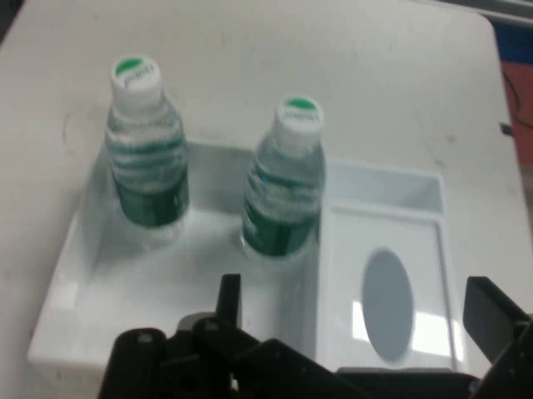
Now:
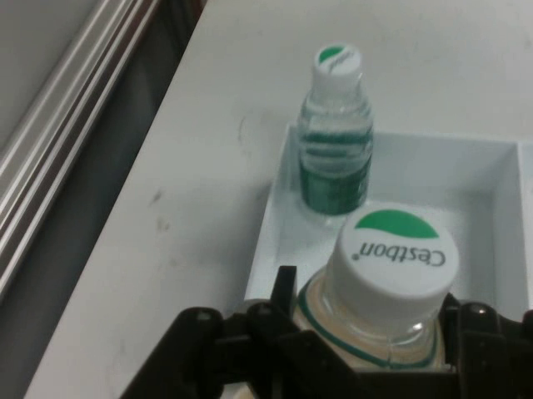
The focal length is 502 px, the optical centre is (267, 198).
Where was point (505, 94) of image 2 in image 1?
[332, 107]
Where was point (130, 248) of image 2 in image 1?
out of view
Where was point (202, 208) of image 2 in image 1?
[12, 214]
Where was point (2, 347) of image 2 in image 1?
out of view
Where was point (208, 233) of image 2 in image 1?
[16, 243]
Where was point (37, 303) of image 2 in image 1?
out of view
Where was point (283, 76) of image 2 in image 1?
hidden
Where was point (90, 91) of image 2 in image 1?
out of view
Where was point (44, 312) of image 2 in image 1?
out of view
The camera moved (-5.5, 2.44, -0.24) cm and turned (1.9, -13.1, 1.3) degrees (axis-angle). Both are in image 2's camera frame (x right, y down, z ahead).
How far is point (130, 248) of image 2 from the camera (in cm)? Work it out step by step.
In image 1: out of view, so can't triangulate
Depth ≈ 48.3 cm
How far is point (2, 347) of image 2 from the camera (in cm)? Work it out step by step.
In image 1: out of view, so can't triangulate
Depth ≈ 61.1 cm
